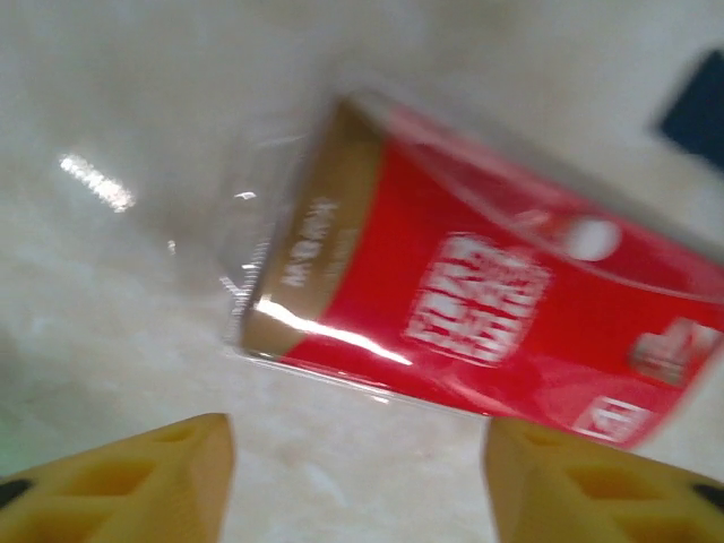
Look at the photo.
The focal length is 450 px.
please estimate depth for the surface at [114, 433] I'd estimate 0.141 m.
What's the depth of the red packet @ [498, 306] in this frame? 0.135 m or so.
Is the surface at [373, 253] nearer the camera than the surface at [705, 465], or is it the reverse? The surface at [373, 253] is the nearer one.
How far does the red packet @ [498, 306] sit from the surface at [257, 525]? It's about 0.125 m.
Camera-to-surface at [163, 525] range? That's 0.064 m.
Find which of the surface at [149, 403] and the surface at [257, 525] lies farther from the camera. The more distant is the surface at [257, 525].
